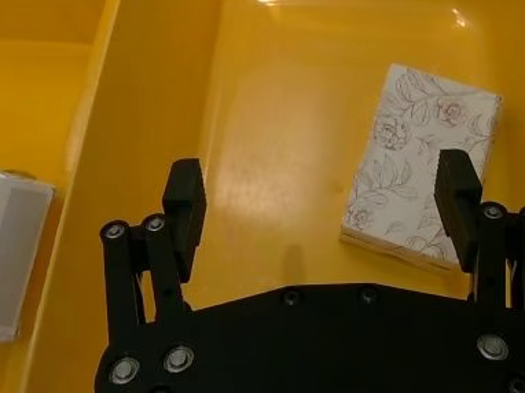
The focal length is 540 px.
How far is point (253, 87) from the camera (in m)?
0.337
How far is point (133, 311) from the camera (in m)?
0.133
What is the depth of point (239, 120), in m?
0.329
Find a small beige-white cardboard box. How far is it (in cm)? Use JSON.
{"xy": [429, 114], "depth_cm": 29.8}
